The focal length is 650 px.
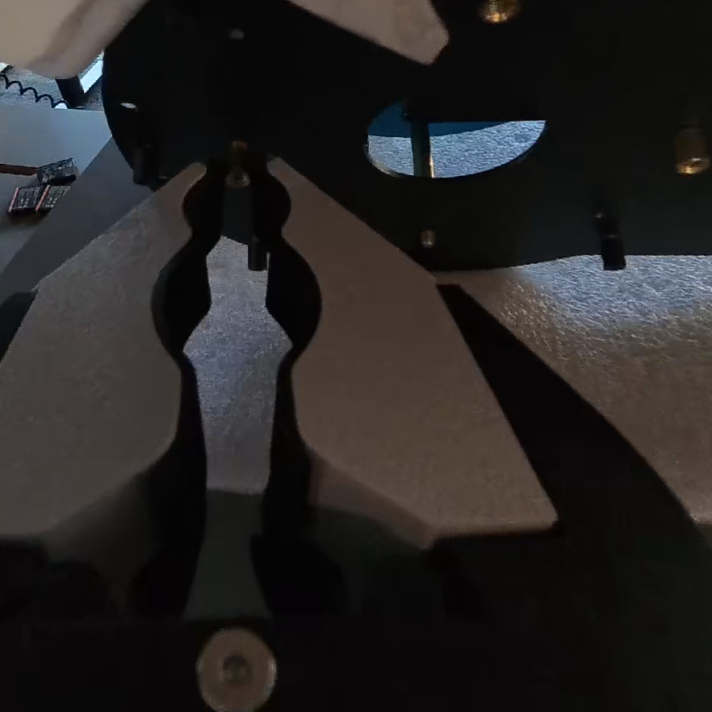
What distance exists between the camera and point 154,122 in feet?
0.445

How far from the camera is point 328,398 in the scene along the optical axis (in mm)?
81

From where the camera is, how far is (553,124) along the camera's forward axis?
14.4 cm

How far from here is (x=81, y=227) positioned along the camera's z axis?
0.250 m

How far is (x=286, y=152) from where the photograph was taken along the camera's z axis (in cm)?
14.9

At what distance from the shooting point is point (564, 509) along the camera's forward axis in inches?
2.95

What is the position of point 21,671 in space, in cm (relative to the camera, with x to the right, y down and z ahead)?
(-2.6, 2.4, 5.3)

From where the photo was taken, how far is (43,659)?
0.054 meters

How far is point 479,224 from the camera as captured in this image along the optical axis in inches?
7.44

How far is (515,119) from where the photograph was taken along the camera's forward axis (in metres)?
0.142
